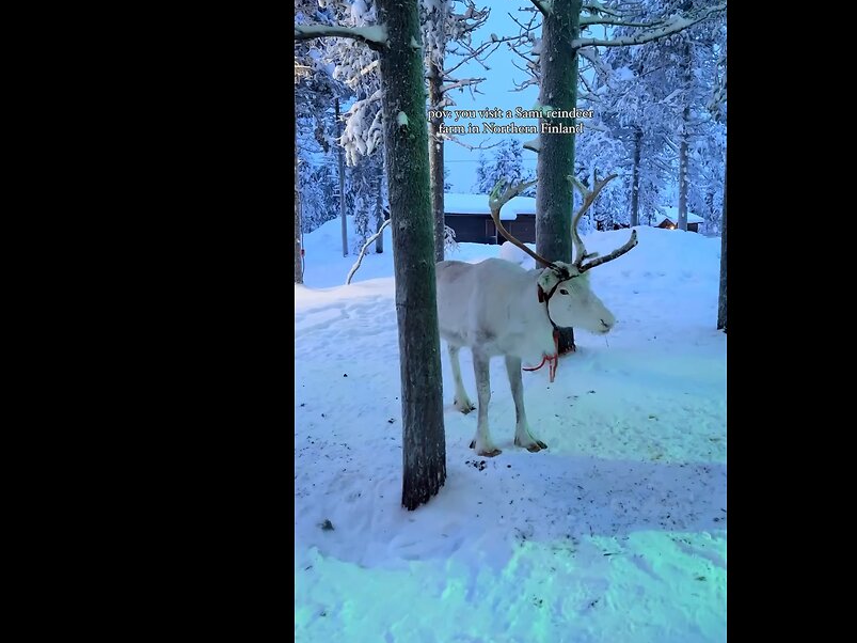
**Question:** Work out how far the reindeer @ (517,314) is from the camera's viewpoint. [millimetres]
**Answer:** 3684 millimetres

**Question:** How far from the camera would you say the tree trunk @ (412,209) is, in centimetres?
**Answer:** 312.7 centimetres

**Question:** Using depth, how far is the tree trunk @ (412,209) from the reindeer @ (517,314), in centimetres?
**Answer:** 88.8 centimetres

